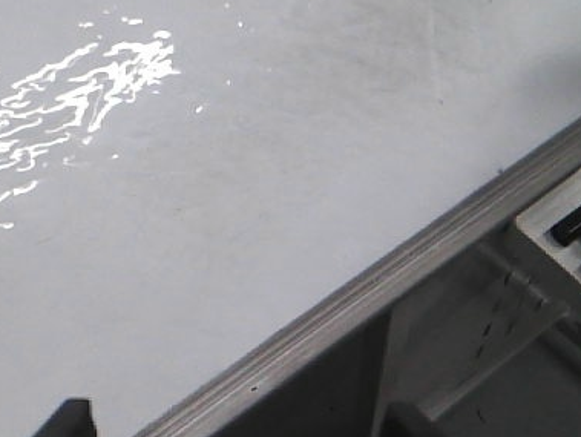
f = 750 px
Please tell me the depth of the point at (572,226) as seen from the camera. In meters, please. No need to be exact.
0.51
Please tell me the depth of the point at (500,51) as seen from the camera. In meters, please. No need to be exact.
0.34
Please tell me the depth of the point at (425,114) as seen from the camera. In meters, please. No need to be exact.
0.32
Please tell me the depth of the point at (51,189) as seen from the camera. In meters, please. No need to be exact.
0.25
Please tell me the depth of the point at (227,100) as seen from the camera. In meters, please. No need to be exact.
0.28
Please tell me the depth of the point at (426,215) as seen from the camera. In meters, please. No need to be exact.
0.33
